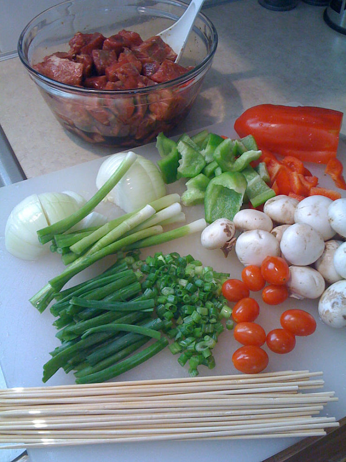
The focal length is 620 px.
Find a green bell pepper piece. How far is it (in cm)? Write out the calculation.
Location: (224, 195)
Opposite edges: (208, 222), (239, 172)
Apparent size = √((239 - 208)² + (222 - 172)²) = 59 px
Physical size ≈ 5.5 cm
Depth = focal length × physical size / apparent size = 620 × 5.5 / 59 = 57.8 cm
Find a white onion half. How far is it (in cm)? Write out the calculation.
Location: (36, 221)
Opposite edges: (7, 250), (64, 193)
Apparent size = √((64 - 7)² + (250 - 193)²) = 81 px
Physical size ≈ 7.1 cm
Depth = focal length × physical size / apparent size = 620 × 7.1 / 81 = 54.3 cm
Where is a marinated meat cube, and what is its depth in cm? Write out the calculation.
Location: (61, 70)
Opposite edges: (34, 64), (82, 75)
Apparent size = √((82 - 34)² + (75 - 64)²) = 49 px
Physical size ≈ 4.8 cm
Depth = focal length × physical size / apparent size = 620 × 4.8 / 49 = 60.7 cm
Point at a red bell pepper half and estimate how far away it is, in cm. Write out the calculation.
Location: (293, 130)
Opposite edges: (235, 121), (338, 137)
Apparent size = √((338 - 235)² + (137 - 121)²) = 104 px
Physical size ≈ 10.4 cm
Depth = focal length × physical size / apparent size = 620 × 10.4 / 104 = 62.0 cm
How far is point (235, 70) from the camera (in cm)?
75.8
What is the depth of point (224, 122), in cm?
66.3
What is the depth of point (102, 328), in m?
0.49
